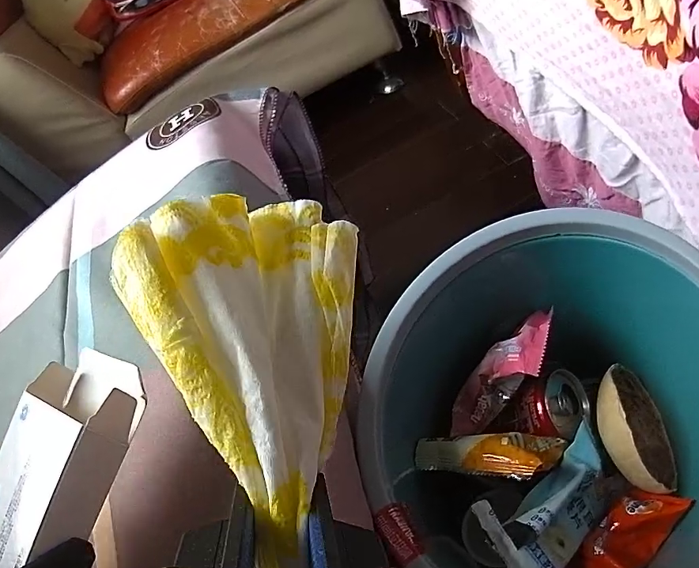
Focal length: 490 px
[request] please estimate depth for the spot at pixel (x=472, y=51)
A: 0.585 meters B: 0.312 meters
[reply] A: 0.585 meters
[request] From this vantage point, how far off is the spot at pixel (x=449, y=345)?
A: 1.328 meters B: 0.313 meters C: 2.734 meters D: 0.645 meters
[reply] B: 0.313 meters
[request] Depth reading at the spot at pixel (x=18, y=119)?
A: 0.473 meters B: 0.811 meters C: 1.390 meters
[reply] B: 0.811 meters
